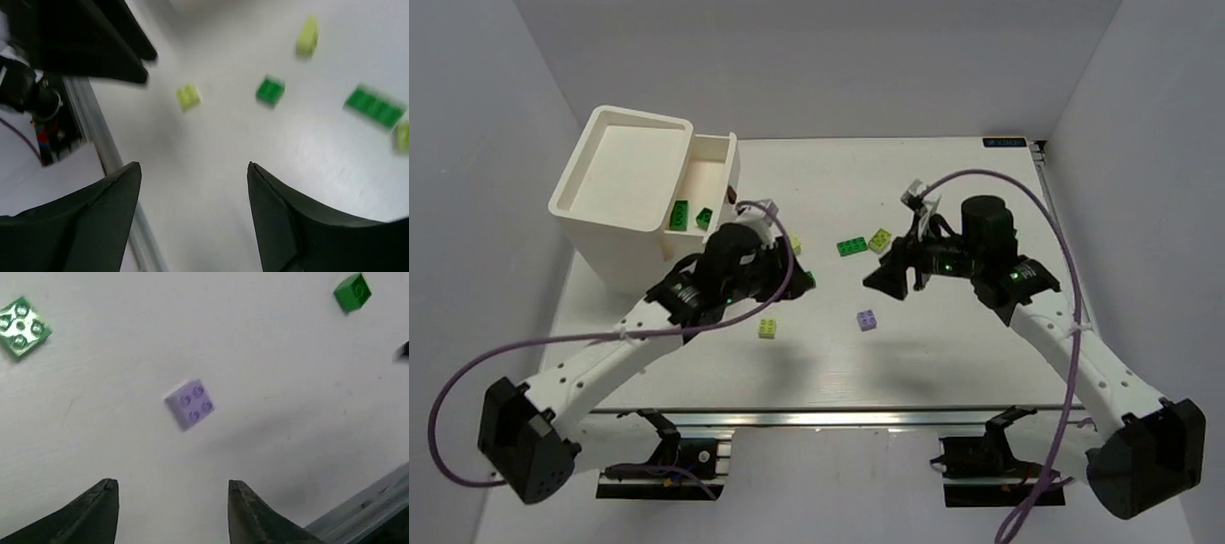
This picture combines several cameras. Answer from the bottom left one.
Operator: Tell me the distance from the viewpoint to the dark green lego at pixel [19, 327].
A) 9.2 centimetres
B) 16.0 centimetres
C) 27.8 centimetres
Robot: C)
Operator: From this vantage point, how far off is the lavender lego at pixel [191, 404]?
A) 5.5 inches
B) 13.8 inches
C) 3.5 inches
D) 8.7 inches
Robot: B)
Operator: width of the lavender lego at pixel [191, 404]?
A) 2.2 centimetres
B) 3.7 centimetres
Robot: B)
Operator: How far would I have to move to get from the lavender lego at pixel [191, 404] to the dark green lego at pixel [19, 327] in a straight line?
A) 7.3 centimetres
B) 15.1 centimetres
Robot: B)
